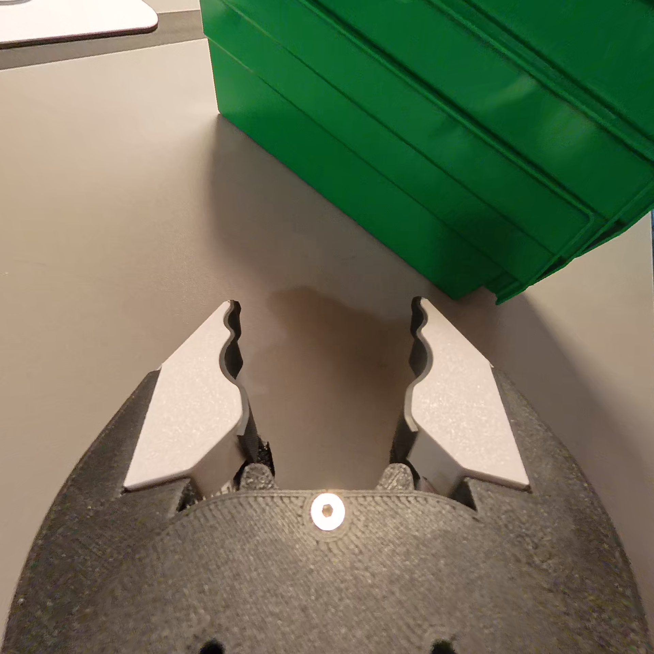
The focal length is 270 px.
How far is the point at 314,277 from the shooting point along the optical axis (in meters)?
0.197

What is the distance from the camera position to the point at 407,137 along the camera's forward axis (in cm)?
16.1

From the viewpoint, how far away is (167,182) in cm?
19.5

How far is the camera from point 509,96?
0.413 feet

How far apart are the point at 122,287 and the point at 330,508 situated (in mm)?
165

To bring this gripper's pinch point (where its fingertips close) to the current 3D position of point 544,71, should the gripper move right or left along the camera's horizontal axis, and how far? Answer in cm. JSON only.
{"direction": "right", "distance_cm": 9.1}

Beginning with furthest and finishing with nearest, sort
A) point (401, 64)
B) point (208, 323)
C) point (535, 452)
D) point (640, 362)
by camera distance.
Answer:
point (640, 362) > point (401, 64) > point (208, 323) > point (535, 452)

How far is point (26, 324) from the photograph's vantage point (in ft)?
0.440

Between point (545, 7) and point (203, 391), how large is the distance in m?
0.187

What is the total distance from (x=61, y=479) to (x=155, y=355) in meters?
0.061

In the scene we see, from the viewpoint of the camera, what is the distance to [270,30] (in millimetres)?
166

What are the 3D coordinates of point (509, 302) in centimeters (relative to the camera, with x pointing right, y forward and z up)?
(16.5, 24.8, 2.2)

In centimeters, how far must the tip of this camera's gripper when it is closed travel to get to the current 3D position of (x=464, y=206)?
10.4

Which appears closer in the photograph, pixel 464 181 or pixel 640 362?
pixel 464 181

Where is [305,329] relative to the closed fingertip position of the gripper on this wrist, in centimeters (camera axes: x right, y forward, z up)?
(-1.4, 2.5, -1.8)

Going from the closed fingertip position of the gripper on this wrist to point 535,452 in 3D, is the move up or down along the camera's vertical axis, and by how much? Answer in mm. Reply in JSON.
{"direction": "down", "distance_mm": 45}

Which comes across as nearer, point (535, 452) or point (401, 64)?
point (535, 452)

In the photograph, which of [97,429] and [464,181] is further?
[464,181]

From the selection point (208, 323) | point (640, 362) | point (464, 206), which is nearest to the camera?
point (208, 323)

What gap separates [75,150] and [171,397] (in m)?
0.214

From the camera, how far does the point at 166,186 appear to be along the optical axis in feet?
0.634

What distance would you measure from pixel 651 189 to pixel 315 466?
202 mm

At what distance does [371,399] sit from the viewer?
0.171m

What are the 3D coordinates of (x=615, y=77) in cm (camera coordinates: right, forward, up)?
(11.2, 10.6, 9.7)

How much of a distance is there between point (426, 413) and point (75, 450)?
0.147m

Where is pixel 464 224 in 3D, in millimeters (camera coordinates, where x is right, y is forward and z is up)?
(89, 177, 66)

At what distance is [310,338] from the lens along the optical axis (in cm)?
17.6
